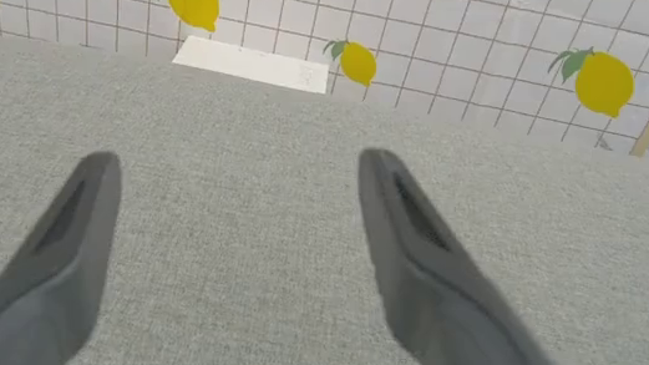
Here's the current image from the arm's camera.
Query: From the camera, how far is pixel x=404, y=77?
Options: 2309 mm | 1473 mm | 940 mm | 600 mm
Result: 940 mm
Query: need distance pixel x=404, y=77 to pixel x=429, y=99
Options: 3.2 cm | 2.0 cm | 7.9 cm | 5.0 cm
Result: 5.0 cm
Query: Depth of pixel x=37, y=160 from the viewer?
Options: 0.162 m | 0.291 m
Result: 0.291 m
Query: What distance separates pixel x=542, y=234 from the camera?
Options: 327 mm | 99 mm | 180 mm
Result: 327 mm
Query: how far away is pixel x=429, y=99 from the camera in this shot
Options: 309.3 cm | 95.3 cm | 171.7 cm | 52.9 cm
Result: 95.3 cm
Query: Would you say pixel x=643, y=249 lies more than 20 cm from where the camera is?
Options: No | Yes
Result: Yes
